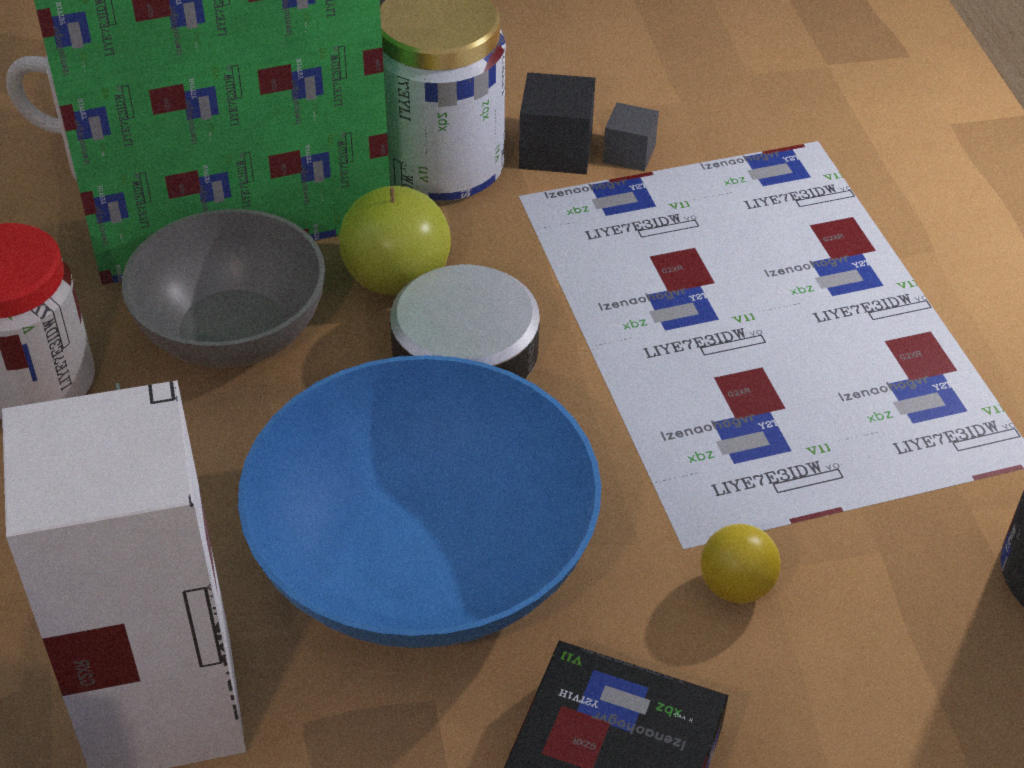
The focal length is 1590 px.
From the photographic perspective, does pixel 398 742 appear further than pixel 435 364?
No

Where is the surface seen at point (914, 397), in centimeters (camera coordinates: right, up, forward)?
(23.0, -0.8, 90.5)

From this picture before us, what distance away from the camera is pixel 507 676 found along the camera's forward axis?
0.774 m

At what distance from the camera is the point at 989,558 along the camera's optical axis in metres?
0.827

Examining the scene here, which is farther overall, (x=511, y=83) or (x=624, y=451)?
(x=511, y=83)

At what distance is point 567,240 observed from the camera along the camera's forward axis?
0.994 m

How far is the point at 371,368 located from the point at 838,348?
28.1cm

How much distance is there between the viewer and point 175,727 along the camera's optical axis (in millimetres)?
714

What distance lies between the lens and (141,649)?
0.667m

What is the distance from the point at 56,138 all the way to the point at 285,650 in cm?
44.7

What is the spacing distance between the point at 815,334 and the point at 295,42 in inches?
13.59

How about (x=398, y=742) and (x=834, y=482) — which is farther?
(x=834, y=482)

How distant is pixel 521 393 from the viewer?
83.8 centimetres

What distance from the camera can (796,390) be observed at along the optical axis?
0.908 metres

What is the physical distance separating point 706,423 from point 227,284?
0.978ft

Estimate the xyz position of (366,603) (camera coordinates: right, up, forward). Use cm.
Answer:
(-7.3, -11.0, 79.6)

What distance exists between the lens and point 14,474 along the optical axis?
618 millimetres

